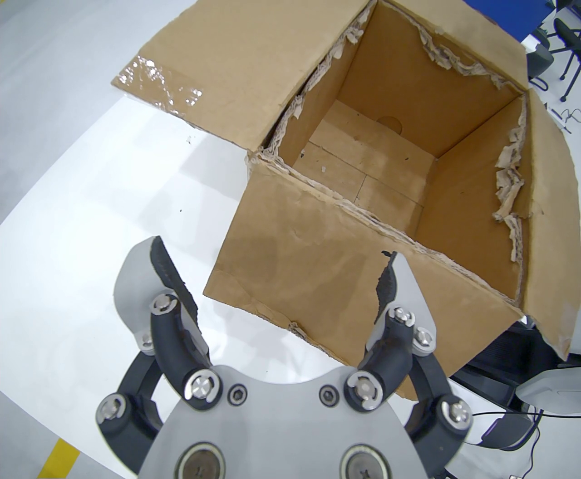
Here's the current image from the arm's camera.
i need the depth for point (515, 265)
Measure in centimeters. A rough figure will do. Use a full sentence. -> Seen from the camera, point (515, 265) lies at a depth of 16 cm.
Work out how far point (173, 32) is from the camera's viewpoint. Measure in centimeters. A rough figure will do. Use a full sentence. -> Point (173, 32) appears at a camera distance of 15 cm.
For this image, determine the depth of point (204, 58). Measure in centimeters. A rough figure will do. Use a full sentence. -> From the viewpoint of this photo, point (204, 58) is 15 cm away.
Please tell me the depth of point (502, 323) as seen from the camera. Measure in centimeters. A rough figure will do. Use a full sentence. -> Along the camera's viewing axis, point (502, 323) is 15 cm out.
